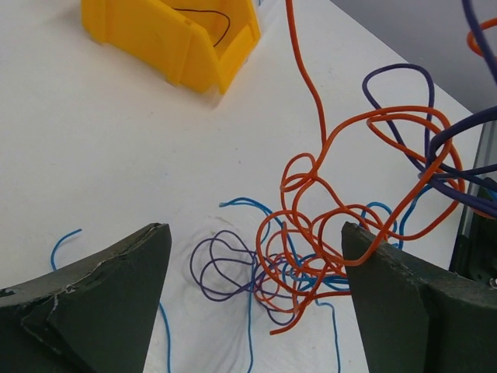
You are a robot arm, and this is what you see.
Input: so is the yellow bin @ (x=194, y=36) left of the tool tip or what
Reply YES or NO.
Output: YES
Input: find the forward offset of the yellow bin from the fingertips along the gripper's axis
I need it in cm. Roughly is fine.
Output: 23 cm
